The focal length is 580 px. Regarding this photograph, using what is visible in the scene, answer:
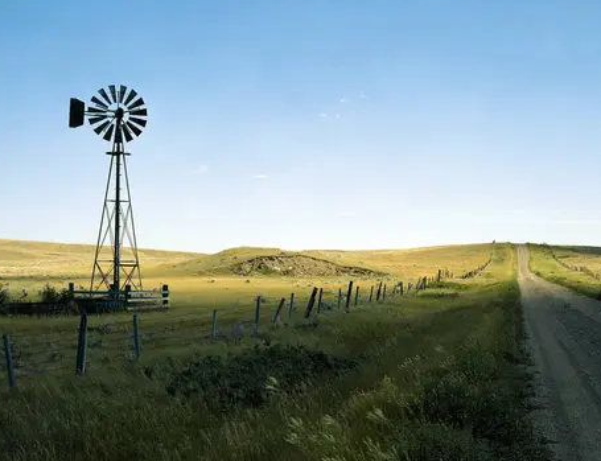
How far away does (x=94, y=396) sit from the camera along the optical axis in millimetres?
11537

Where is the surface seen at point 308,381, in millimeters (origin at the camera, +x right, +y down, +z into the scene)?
(178, 3402, 13006)

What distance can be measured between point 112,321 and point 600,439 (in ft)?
81.3

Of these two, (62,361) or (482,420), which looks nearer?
(482,420)

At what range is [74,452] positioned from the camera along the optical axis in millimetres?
8441

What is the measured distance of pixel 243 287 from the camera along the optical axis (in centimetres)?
6131

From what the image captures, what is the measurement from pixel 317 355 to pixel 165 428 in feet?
28.2

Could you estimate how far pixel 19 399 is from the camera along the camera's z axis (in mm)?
11650

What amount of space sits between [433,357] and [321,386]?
9.47ft

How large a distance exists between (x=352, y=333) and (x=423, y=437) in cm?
1604

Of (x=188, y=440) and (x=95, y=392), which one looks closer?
(x=188, y=440)

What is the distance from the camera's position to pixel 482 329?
19241mm

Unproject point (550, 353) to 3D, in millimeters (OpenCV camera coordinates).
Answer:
(7573, 3740, 17579)

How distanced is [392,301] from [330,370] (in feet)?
87.0

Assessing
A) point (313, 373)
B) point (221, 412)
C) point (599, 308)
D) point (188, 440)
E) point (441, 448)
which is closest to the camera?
point (441, 448)

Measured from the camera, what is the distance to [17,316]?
95.1 feet

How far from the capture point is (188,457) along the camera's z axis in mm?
7472

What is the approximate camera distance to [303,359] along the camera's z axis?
1660 centimetres

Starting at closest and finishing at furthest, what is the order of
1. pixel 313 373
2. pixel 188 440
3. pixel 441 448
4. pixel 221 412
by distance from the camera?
pixel 441 448, pixel 188 440, pixel 221 412, pixel 313 373

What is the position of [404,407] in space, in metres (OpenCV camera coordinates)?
(1.51, 2.57, 8.36)

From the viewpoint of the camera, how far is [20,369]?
1650 cm

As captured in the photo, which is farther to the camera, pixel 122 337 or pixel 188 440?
pixel 122 337

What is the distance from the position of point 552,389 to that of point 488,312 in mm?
16091
